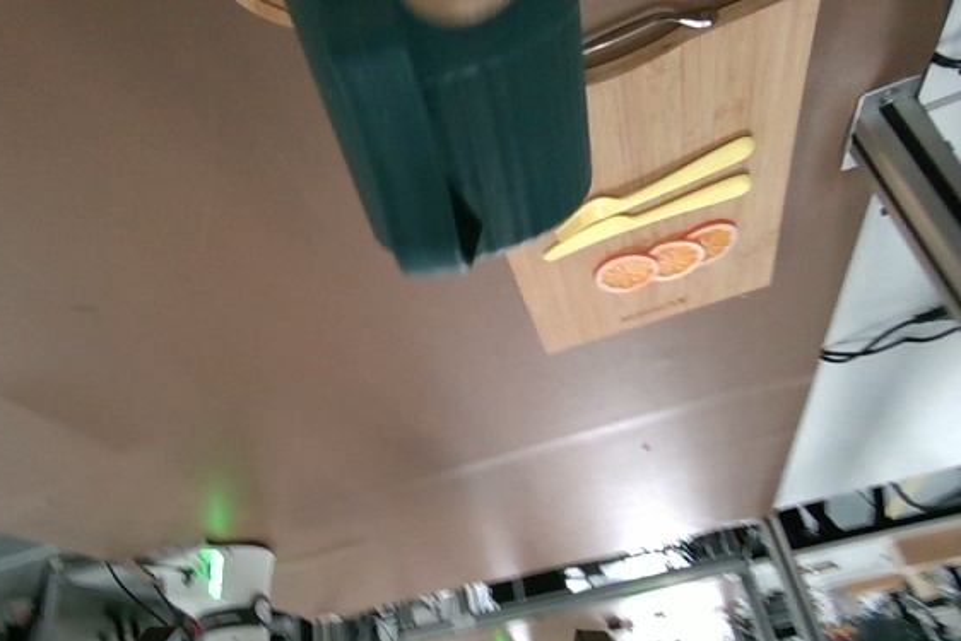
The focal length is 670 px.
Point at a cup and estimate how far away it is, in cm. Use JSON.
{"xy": [448, 120], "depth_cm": 16.2}
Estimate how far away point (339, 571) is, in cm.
145.0
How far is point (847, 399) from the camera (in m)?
1.03
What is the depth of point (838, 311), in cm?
79.1
